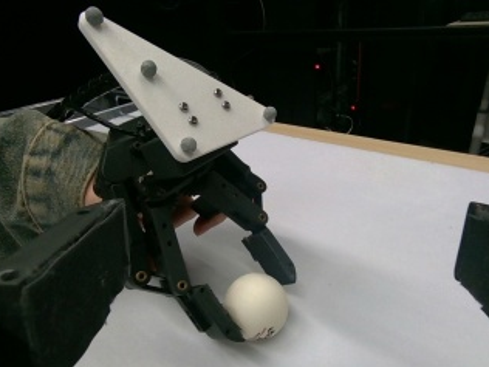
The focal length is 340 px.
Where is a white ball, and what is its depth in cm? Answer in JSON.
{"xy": [254, 299], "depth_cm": 19.7}
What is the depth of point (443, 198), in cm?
33.6
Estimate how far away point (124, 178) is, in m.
0.181
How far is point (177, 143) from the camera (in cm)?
14.4
